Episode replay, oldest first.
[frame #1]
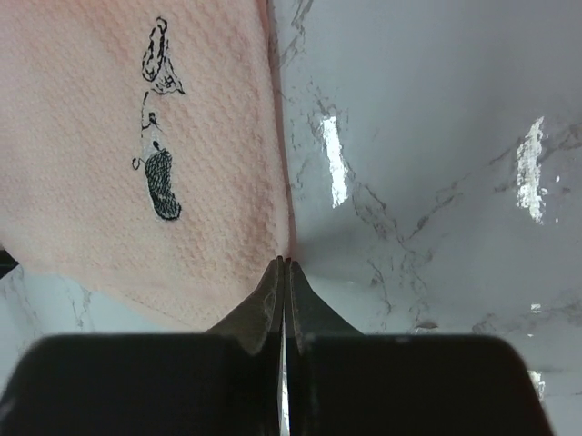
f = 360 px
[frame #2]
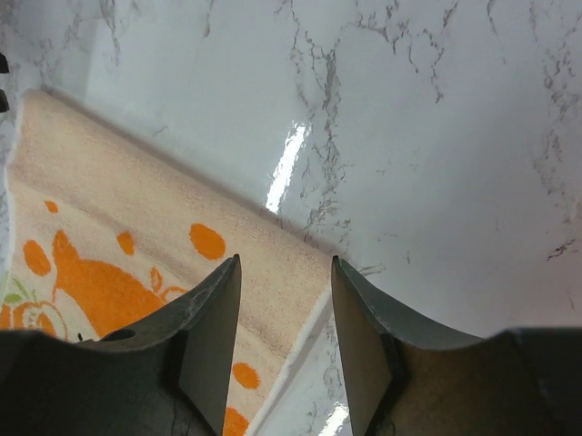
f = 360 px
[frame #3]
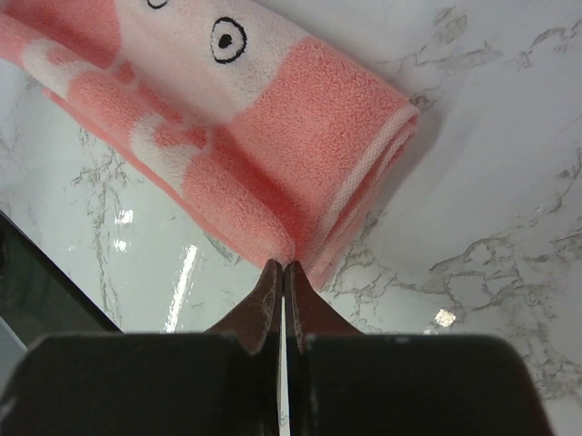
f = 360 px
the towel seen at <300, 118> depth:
152 mm
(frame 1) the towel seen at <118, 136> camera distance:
166 mm
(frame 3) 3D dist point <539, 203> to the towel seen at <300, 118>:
100 mm
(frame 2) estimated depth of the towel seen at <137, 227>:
242 mm
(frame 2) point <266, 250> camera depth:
208 mm
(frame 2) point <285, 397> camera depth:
226 mm
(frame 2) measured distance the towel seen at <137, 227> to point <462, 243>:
200 mm
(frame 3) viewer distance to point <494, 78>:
135 mm
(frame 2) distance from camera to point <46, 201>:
271 mm
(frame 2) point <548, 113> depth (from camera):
145 mm
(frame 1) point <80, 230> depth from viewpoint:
204 mm
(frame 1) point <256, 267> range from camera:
159 mm
